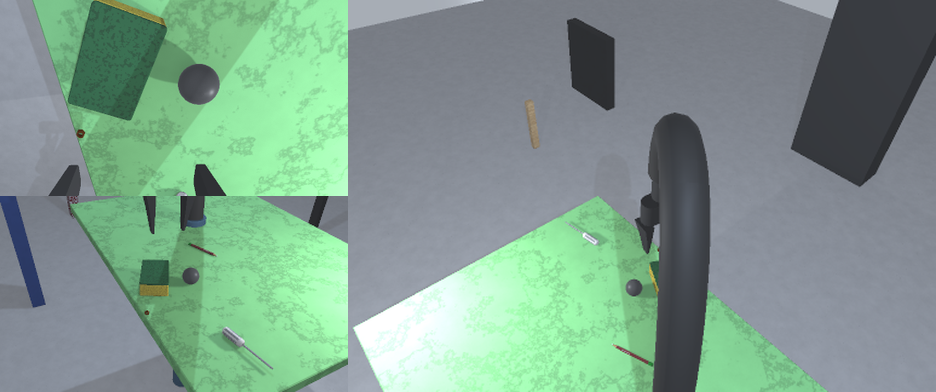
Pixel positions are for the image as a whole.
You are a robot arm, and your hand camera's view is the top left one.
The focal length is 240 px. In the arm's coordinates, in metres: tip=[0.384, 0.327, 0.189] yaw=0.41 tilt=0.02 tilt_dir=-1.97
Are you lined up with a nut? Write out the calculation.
Nut: at (80, 131)
Where the gripper would land: (139, 86)
Error right in the picture ≈ -0.074 m
Error up in the picture ≈ -0.081 m
Picture right, in the arm's axes = (cos(yaw), sin(yaw)) = (cos(0.41), sin(0.41)) = (0.917, 0.399)
Picture up, in the arm's axes = (-sin(yaw), cos(yaw)) = (-0.399, 0.917)
Move = error right × picture right + error up × picture up = -0.074 × (0.917, 0.399) + (-0.081) × (-0.399, 0.917) = (-0.036, -0.104) m
New position = tip + move = (0.384, 0.327) + (-0.036, -0.104) = (0.348, 0.223) m
Distance to move = √((-0.036)² + (-0.104)²) = 0.110 m
Lined up (within 0.02 m)? 0.110 ≥ 0.02, so no
